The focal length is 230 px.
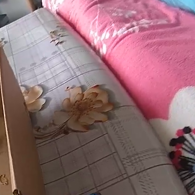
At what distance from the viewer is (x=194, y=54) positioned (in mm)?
364

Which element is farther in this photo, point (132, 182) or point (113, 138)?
point (113, 138)

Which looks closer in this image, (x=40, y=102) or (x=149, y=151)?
(x=149, y=151)

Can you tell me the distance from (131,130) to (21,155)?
145mm

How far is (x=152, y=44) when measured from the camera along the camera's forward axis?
389mm

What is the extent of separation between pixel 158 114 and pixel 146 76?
6.9cm

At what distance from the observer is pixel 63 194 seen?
22.5cm

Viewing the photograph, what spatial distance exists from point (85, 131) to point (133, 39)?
215 millimetres

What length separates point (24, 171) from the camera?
14.8 cm

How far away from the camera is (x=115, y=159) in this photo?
0.787 ft

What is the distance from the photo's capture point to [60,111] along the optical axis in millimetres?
322

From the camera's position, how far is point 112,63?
16.12 inches

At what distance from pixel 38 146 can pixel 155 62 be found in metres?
0.216

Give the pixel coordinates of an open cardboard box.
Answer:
(24, 134)

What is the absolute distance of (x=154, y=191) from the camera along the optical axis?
204 millimetres

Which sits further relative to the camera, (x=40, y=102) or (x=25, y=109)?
(x=40, y=102)

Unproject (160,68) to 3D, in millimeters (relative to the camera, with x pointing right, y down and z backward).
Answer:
(97, -46, -334)

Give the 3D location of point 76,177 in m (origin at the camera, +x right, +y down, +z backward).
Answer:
(-0.021, 0.087, -0.237)
